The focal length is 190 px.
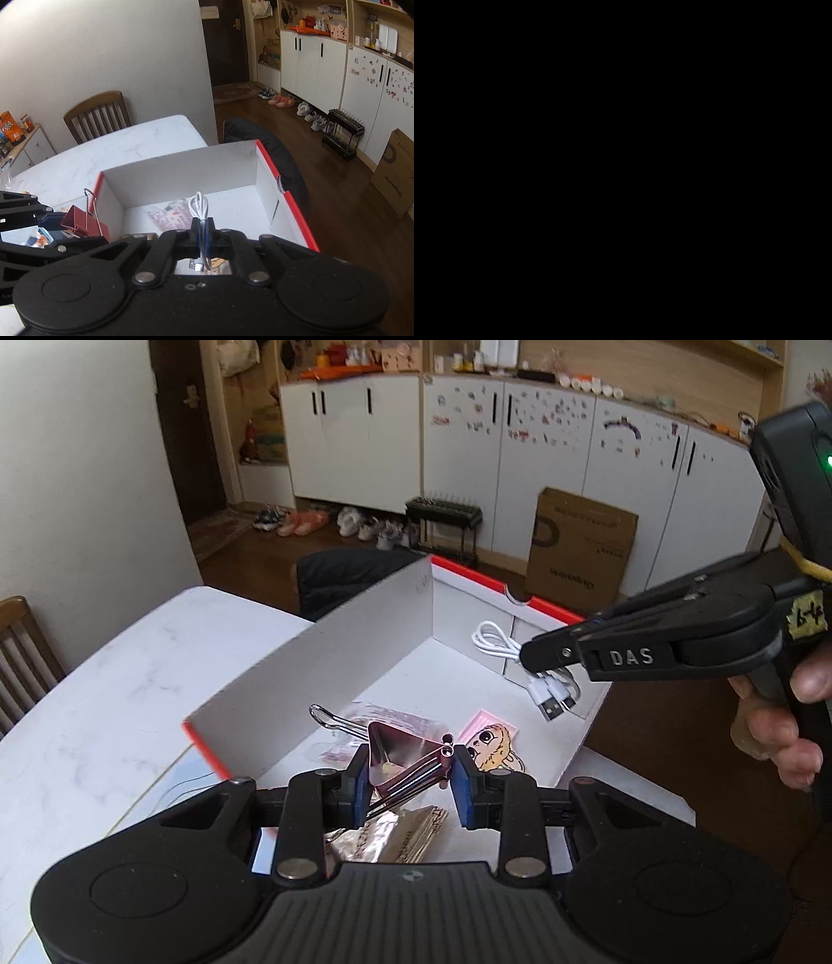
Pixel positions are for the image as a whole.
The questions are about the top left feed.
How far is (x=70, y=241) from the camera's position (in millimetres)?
122

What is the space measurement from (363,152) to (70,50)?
2392 mm

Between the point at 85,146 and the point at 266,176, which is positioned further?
the point at 85,146

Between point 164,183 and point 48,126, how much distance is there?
4.358ft

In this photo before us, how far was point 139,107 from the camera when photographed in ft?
3.981

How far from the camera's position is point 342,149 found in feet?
4.563

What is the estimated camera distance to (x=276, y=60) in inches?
82.15

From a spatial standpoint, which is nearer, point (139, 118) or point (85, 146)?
point (85, 146)

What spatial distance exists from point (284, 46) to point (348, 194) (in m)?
1.810

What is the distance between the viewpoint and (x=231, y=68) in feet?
8.759

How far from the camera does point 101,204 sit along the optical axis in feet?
0.925

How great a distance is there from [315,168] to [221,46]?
2231 millimetres

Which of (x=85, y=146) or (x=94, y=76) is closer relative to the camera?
(x=85, y=146)

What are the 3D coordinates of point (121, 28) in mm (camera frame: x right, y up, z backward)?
(-494, 889, -827)

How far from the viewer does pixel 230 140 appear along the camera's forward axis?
559mm

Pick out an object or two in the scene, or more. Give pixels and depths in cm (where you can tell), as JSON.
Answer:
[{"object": "coiled white USB cable", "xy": [198, 206]}, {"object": "wooden chair", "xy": [98, 113], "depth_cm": 113.9}, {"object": "snack packet", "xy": [38, 236]}, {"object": "box", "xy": [181, 165], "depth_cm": 32.4}]

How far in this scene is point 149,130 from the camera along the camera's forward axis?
1.975 ft

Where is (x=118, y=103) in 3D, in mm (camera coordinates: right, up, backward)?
(-538, 465, -1081)
